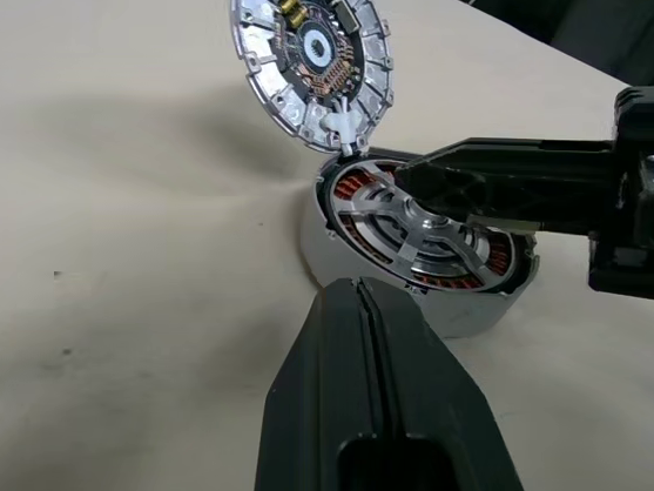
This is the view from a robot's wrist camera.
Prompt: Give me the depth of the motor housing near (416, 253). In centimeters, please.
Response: That's 17.0 cm.

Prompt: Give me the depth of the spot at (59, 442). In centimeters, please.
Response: That's 10.8 cm.

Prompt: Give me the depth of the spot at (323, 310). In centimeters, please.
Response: That's 7.9 cm.

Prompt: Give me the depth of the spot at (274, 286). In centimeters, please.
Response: That's 17.1 cm.

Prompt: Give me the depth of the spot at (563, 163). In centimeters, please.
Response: That's 13.8 cm.

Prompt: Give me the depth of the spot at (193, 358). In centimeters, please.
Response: That's 13.6 cm.

